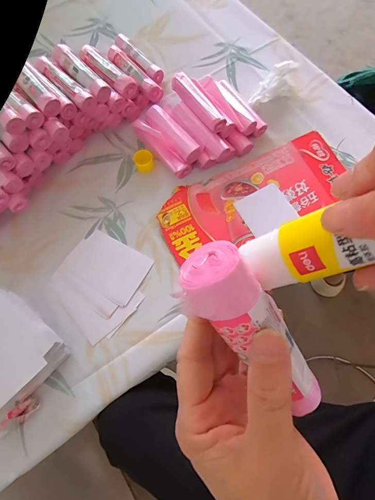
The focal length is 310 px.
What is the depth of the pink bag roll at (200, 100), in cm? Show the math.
Edges: (173, 76), (221, 130)
Real size ≈ 11.7 cm
Size in pixels = √((221 − 173)² + (130 − 76)²) = 72 px
Depth = focal length × real size / size in pixels = 310 × 11.7 / 72 = 50.4 cm
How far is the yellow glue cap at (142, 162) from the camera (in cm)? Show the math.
Edges: (143, 149), (143, 173)
Real size ≈ 4.1 cm
Size in pixels = 173 − 149 = 24 px
Depth = focal length × real size / size in pixels = 310 × 4.1 / 24 = 53.0 cm
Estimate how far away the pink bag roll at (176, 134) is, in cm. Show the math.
Edges: (147, 109), (197, 159)
Real size ≈ 11.8 cm
Size in pixels = √((197 − 147)² + (159 − 109)²) = 71 px
Depth = focal length × real size / size in pixels = 310 × 11.8 / 71 = 51.5 cm
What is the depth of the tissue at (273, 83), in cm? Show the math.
Edges: (249, 103), (298, 63)
Real size ≈ 11.4 cm
Size in pixels = √((298 − 249)² + (103 − 63)²) = 63 px
Depth = focal length × real size / size in pixels = 310 × 11.4 / 63 = 56.1 cm
